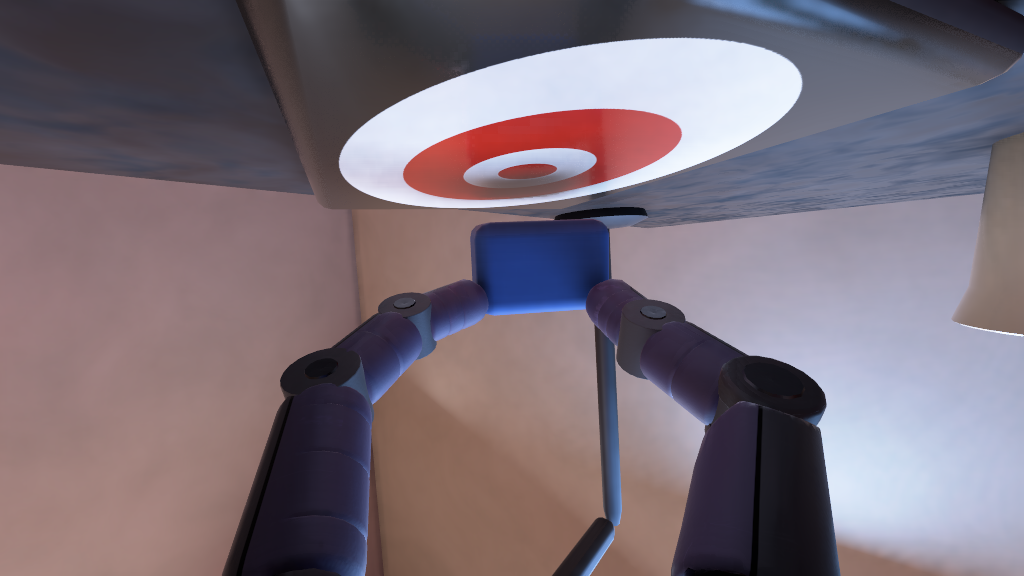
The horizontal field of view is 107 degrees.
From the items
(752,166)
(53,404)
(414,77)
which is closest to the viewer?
(414,77)

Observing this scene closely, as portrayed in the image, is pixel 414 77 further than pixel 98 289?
No

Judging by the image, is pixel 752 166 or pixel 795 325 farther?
pixel 795 325

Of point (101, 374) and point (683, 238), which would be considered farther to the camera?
point (101, 374)

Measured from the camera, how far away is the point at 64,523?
42.65 inches

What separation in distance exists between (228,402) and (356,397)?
1688mm

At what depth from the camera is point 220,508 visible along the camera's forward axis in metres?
1.369

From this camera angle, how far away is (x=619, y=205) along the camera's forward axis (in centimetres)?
33.9

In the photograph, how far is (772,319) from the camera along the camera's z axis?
2.667 ft

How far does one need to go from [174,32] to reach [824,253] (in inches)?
37.77

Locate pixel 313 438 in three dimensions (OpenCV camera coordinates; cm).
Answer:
(-3.7, 2.8, 7.1)

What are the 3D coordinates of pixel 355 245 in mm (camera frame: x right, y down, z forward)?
(-727, -198, 1778)

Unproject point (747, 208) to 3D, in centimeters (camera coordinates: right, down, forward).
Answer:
(26.6, -9.0, 43.3)

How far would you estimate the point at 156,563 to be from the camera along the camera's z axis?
123.4cm

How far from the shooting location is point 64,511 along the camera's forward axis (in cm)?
108.3

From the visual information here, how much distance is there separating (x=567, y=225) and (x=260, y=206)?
5.554 ft

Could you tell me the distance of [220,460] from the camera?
137.0 centimetres

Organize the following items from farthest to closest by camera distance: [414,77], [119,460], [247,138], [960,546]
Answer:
[119,460] > [960,546] > [247,138] > [414,77]

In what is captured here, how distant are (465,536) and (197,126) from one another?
5.613 feet

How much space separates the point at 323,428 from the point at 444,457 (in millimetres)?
1603

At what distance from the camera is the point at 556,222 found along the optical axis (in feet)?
0.448

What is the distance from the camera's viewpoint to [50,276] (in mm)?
1067

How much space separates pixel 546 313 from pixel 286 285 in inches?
42.97
